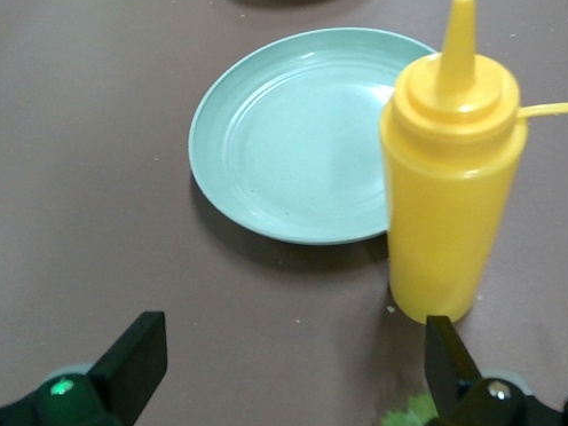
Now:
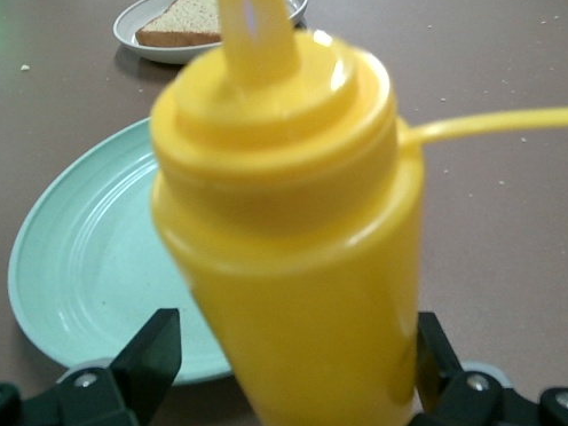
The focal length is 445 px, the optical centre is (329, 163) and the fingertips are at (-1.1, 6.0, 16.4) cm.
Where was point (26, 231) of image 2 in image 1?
[194, 135]
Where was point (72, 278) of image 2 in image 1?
[228, 172]
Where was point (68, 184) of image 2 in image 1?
[213, 99]
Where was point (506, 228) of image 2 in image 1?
[556, 151]
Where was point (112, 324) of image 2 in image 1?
[263, 205]
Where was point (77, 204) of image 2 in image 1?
[220, 116]
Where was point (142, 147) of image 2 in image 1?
[260, 71]
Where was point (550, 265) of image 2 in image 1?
out of view
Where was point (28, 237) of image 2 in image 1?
[195, 139]
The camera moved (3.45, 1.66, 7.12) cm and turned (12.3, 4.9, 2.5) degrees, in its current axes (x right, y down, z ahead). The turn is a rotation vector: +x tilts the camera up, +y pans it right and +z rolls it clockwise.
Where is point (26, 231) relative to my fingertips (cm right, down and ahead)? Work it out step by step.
In image 1: (194, 135)
Lens distortion: small
Without the rotation = (194, 135) rotated by (-12.3, -4.9, -2.5) degrees = (150, 239)
Parallax in x = 150 − 26 = 124 px
Pixels from centre = 150 − 329 = -179 px
Depth = (focal length × move right − pixels from centre × move ahead) / parallax = (445 × 3.45 − (-179) × 7.12) / 124 = (1535.25 − (-1274.48)) / 124 = 2809.73 / 124 = 22.7 cm
Right of the camera = (x − centre x) × depth / focal length = (26 − 329) × 22.7 / 445 = -15.5 cm
Down from the camera = (y − centre y) × depth / focal length = (231 − 163) × 22.7 / 445 = 3.5 cm
From the fingertips = (right, down, depth) − fingertips = (-15.5, 3.5, 22.7) − (-1.1, 6.0, 16.4) = (-14.4, -2.5, 6.3) cm
Between the fingers? no
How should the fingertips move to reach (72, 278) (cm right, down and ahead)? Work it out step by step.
In image 1: (228, 172)
Lens distortion: small
Without the rotation = (228, 172) rotated by (-12.3, -4.9, -2.5) degrees = (186, 277)
Parallax in x = 186 − 72 = 114 px
Pixels from centre = 186 − 329 = -143 px
Depth = (focal length × move right − pixels from centre × move ahead) / parallax = (445 × 3.45 − (-143) × 7.12) / 114 = (1535.25 − (-1018.16)) / 114 = 2553.41 / 114 = 22.4 cm
Right of the camera = (x − centre x) × depth / focal length = (72 − 329) × 22.4 / 445 = -12.9 cm
Down from the camera = (y − centre y) × depth / focal length = (278 − 163) × 22.4 / 445 = 5.8 cm
From the fingertips = (right, down, depth) − fingertips = (-12.9, 5.8, 22.4) − (-1.1, 6.0, 16.4) = (-11.8, -0.2, 6.0) cm
Between the fingers? no
